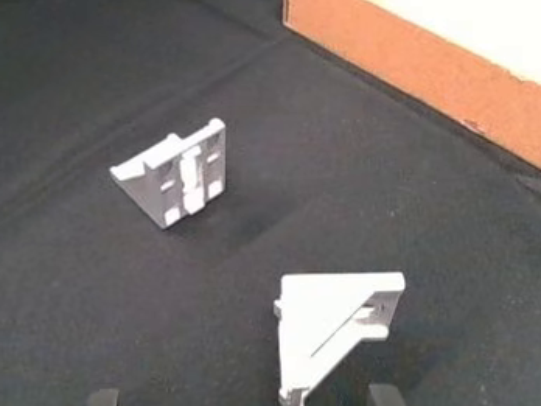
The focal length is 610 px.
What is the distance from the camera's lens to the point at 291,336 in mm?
191

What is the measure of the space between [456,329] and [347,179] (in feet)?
0.257

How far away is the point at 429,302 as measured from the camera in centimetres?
24.1

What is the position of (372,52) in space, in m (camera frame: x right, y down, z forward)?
(0.050, -0.075, 0.312)

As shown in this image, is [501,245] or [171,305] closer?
[171,305]

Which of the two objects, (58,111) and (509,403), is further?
(58,111)

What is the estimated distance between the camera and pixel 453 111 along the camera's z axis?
0.299m

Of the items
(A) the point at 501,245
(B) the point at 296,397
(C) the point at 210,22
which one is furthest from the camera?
(C) the point at 210,22

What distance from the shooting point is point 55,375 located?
21.3 centimetres

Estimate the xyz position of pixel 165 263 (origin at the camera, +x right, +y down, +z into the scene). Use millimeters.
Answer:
(-42, 24, 244)

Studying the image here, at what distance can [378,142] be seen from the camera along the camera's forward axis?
29.1 centimetres

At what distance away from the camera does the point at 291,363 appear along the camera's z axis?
0.612 feet

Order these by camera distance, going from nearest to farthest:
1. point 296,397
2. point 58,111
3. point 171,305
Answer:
1. point 296,397
2. point 171,305
3. point 58,111

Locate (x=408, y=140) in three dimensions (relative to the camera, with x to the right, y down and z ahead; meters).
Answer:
(0.063, -0.029, 0.293)

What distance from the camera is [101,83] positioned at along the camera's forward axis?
308mm

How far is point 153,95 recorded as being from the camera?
304 mm

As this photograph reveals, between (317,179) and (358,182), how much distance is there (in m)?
0.018

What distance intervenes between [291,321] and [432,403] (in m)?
0.062

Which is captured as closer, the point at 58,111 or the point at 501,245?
the point at 501,245

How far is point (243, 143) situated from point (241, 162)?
11 millimetres

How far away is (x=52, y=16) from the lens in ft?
1.120

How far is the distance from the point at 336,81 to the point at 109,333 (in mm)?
172

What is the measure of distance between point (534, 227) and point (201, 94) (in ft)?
0.532
